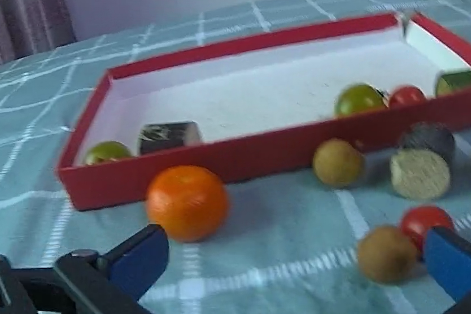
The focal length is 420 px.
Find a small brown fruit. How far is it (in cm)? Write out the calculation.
Location: (386, 252)
Edges: (366, 277), (406, 236)
Span in pixels = sqrt((406 - 366)^2 + (277 - 236)^2) = 57 px
Real span: about 2.4 cm
Distance from the camera = focal length * real span / span in pixels = 420 * 2.4 / 57 = 17.7 cm
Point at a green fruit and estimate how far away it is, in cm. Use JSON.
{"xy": [107, 150], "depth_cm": 24.8}
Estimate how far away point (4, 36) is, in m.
0.895
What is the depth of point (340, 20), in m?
0.419
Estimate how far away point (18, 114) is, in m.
0.405
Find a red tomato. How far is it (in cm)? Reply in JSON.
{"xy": [417, 219], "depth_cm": 18.4}
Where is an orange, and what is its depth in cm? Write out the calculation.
Location: (185, 199)
Edges: (145, 203), (229, 203)
Span in pixels = 229 - 145 = 84 px
Real span: about 4.4 cm
Distance from the camera = focal length * real span / span in pixels = 420 * 4.4 / 84 = 22.0 cm
